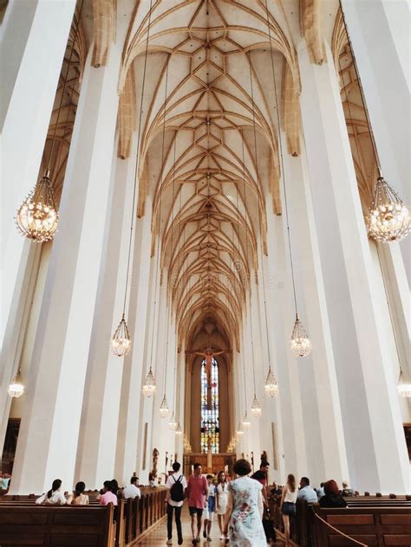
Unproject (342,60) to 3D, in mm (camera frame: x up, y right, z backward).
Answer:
(6616, 4254, -12453)

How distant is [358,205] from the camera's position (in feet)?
26.0

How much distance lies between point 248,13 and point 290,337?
10.0 meters

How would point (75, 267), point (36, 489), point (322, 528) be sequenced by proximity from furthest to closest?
point (75, 267) > point (36, 489) > point (322, 528)

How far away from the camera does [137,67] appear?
44.3 ft

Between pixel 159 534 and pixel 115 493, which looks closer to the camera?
pixel 115 493

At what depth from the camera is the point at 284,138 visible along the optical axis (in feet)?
44.4

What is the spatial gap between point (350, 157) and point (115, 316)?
22.9 ft

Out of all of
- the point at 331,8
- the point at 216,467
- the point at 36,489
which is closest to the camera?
the point at 36,489

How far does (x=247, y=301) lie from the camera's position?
24.1 metres

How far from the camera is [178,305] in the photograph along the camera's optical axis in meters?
28.6

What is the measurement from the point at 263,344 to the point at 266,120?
9882 mm

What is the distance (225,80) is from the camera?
14797mm

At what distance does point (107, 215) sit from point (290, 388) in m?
7.88

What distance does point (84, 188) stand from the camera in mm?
8023

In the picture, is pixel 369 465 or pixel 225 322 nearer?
pixel 369 465

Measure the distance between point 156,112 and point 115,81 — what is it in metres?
4.49

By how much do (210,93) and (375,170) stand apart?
22.7 ft

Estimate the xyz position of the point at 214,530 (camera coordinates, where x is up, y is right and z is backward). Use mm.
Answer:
(-6295, 223, -9852)

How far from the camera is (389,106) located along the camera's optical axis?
4773mm

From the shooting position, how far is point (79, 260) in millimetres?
7531

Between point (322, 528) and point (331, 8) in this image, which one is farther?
point (331, 8)

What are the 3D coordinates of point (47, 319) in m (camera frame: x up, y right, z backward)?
(-0.81, -2.77, -7.03)
